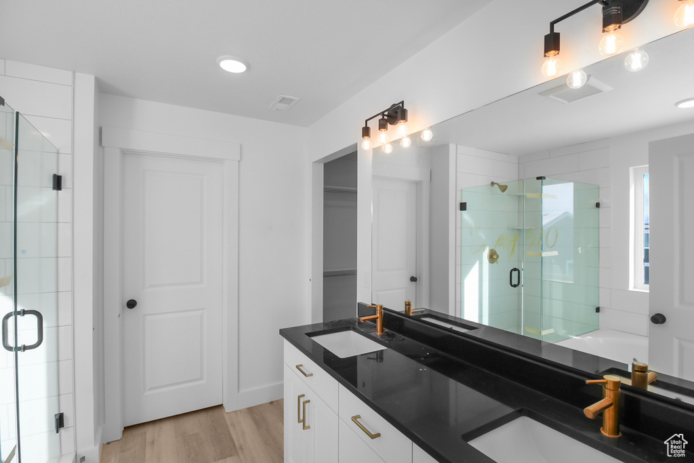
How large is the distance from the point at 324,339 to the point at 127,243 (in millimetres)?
1635

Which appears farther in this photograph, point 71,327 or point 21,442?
point 71,327

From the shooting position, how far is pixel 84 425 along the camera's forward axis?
6.77 ft

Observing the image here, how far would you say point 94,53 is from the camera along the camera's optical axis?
1.82m

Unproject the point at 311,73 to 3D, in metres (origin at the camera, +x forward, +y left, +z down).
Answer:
(2.04, 0.21, -0.93)

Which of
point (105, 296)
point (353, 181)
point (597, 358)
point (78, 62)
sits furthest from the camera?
point (353, 181)

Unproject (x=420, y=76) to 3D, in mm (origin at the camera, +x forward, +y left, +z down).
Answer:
(1792, -380, -799)

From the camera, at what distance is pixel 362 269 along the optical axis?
7.70 feet

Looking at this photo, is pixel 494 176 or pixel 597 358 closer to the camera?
pixel 597 358

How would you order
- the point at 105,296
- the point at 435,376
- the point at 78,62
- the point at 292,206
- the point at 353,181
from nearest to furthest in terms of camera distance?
1. the point at 435,376
2. the point at 78,62
3. the point at 105,296
4. the point at 292,206
5. the point at 353,181

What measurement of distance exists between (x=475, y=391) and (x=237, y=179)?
228cm

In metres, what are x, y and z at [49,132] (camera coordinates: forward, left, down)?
(1.98, 1.70, -0.56)

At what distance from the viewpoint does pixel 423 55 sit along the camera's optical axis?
1.77 meters

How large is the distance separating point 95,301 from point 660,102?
2.90 metres

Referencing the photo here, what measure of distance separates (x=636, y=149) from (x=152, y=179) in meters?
2.77

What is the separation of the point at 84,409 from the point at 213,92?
83.5 inches

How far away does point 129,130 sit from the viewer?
2414 millimetres

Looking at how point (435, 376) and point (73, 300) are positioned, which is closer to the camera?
point (435, 376)

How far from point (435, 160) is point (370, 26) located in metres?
0.69

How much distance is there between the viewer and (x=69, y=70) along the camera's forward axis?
6.63 ft

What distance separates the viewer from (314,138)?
296 cm

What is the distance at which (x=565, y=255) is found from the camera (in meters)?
1.21

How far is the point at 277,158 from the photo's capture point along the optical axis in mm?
2979
